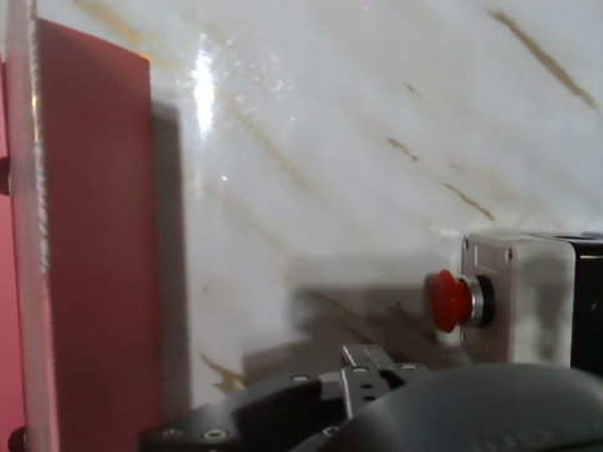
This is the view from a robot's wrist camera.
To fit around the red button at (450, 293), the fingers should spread 0.9 inches.
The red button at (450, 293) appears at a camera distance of 12.2 inches.
